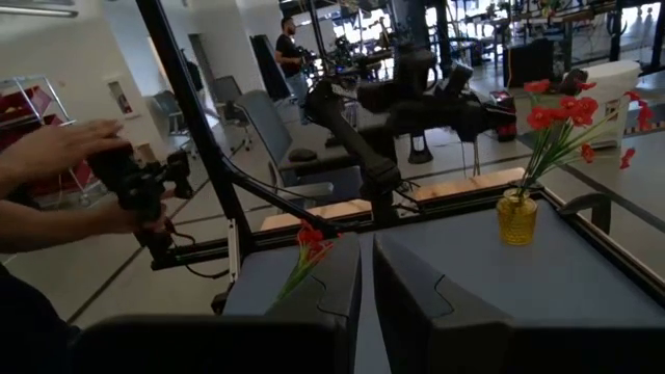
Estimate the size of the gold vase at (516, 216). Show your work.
Physical span: about 11.0 cm
Edge pixels: (516, 189), (516, 244)
Span in pixels = 244 - 189 = 55 px
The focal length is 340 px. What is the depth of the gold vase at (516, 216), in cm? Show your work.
Distance = focal length * physical span / span in pixels = 340 * 11.0 / 55 = 68.0 cm
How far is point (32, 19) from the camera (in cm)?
405.7
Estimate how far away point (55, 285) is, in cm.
265.1
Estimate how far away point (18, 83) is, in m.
3.807
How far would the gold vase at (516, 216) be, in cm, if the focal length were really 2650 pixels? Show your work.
Distance = focal length * physical span / span in pixels = 2650 * 11.0 / 55 = 530.0 cm
